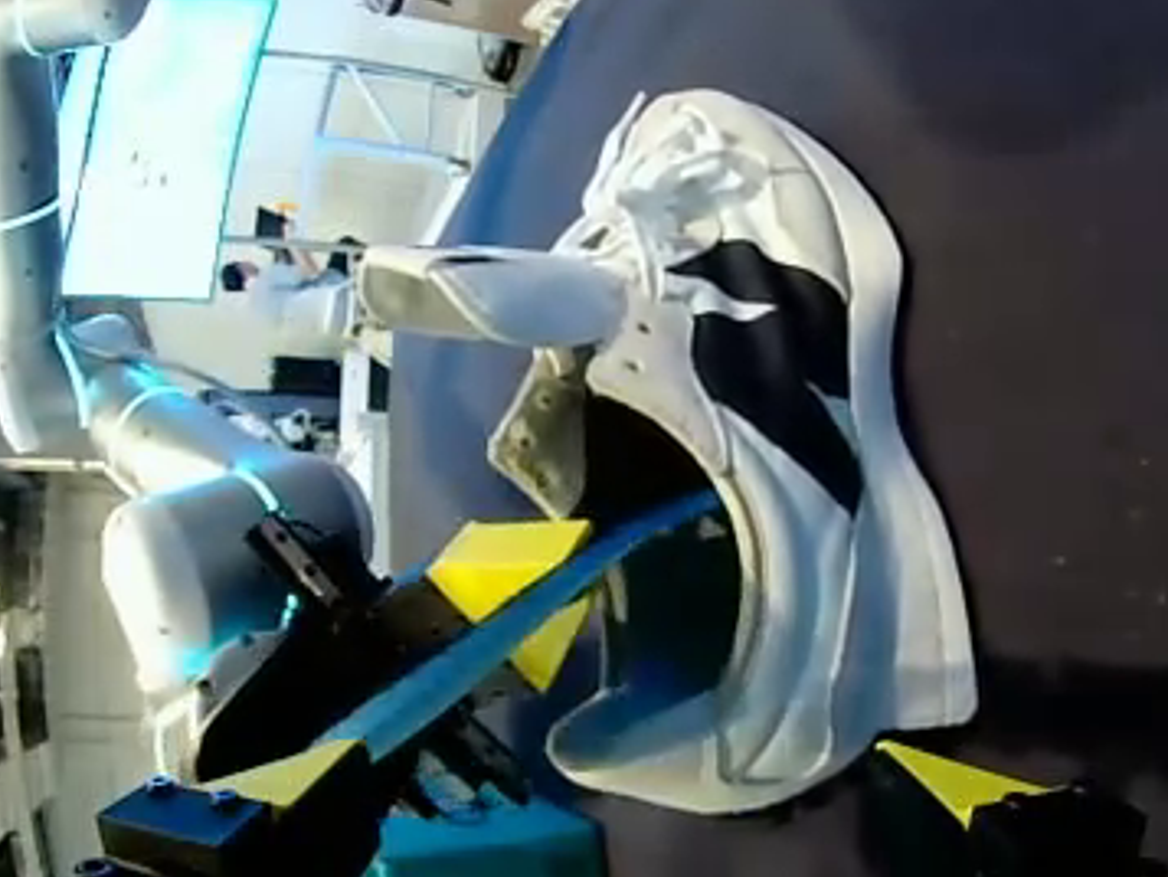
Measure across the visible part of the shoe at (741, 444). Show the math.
Real size ≈ 12.2 cm
Edge pixels: (528, 490), (896, 412)
Size in the image = √((896 − 528)² + (490 − 412)²) = 376 px
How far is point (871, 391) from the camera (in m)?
0.210
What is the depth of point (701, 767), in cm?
17.4
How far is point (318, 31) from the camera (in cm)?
281.1
